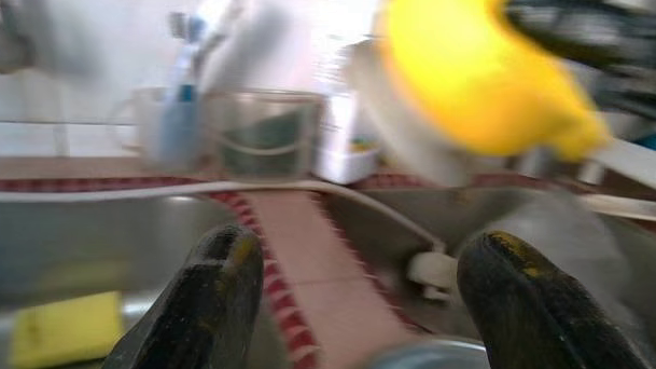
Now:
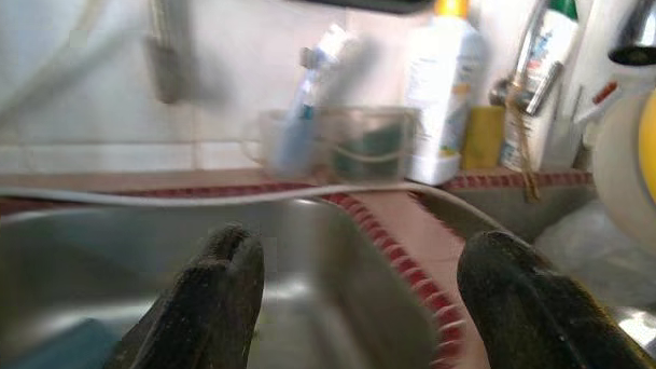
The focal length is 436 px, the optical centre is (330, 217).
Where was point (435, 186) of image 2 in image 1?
[344, 185]
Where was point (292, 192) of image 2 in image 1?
[170, 188]
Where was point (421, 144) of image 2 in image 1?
[329, 135]
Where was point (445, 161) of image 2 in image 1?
[357, 156]
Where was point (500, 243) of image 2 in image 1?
on the gripper
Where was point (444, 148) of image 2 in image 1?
[355, 141]
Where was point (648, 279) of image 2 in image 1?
hidden
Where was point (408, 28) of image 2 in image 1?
[319, 0]
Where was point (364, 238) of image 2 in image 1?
hidden
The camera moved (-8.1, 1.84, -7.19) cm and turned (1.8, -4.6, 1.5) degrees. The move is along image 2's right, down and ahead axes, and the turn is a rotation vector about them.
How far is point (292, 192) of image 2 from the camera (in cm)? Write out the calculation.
Same point in image 1: (170, 188)
Lens distortion: small
Without the rotation = (170, 188) rotated by (-1.8, 4.6, -1.5) degrees = (208, 206)
Parallax in x = 208 - 292 = -84 px
Pixels from centre = 208 - 330 = -122 px
Depth = (focal length * move right - pixels from centre * move ahead) / parallax = (436 * (-8.1) - (-122) * (-7.19)) / (-84) = (-3531.6 - 877.18) / (-84) = -4408.78 / (-84) = 52.5 cm
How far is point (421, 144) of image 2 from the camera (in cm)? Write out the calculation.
Same point in image 1: (329, 135)
Lens distortion: small
Without the rotation = (329, 135) rotated by (-1.8, 4.6, -1.5) degrees = (362, 148)
Parallax in x = 362 - 421 = -59 px
Pixels from centre = 362 - 330 = 32 px
Depth = (focal length * move right - pixels from centre * move ahead) / parallax = (436 * (-8.1) - 32 * (-7.19)) / (-59) = (-3531.6 - (-230.08)) / (-59) = -3301.52 / (-59) = 56.0 cm
